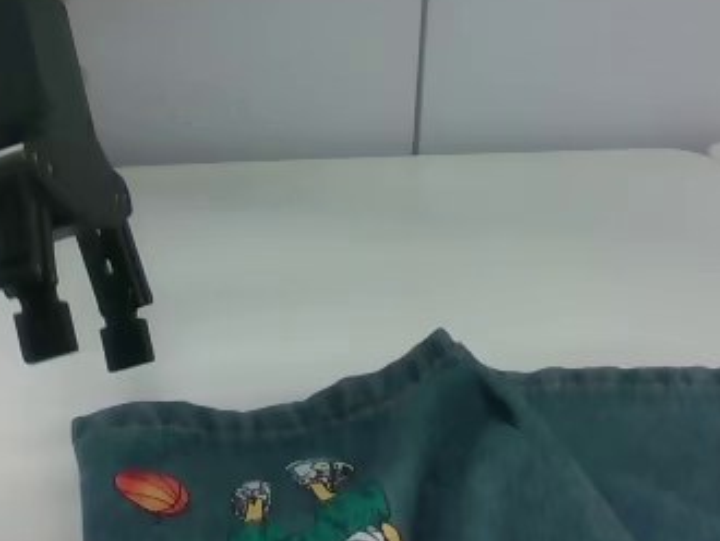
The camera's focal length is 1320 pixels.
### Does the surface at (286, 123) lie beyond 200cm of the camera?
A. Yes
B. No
B

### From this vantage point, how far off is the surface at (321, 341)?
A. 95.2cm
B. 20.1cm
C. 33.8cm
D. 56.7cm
D

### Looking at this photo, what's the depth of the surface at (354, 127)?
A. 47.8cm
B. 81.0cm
B

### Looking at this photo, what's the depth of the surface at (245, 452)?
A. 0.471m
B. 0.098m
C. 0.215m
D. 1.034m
A

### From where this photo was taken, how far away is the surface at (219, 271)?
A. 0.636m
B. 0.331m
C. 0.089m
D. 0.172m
A

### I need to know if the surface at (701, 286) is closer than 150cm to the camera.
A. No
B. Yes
B

